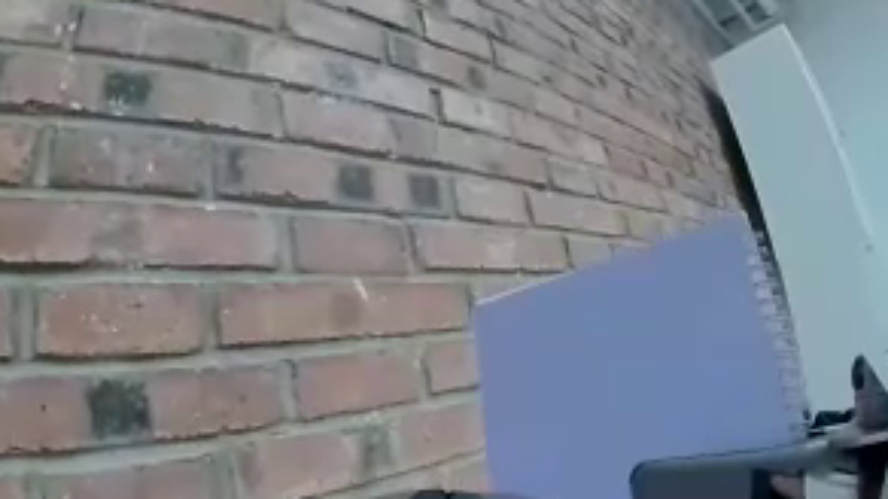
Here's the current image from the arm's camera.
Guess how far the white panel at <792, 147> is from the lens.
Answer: around 113.2 cm
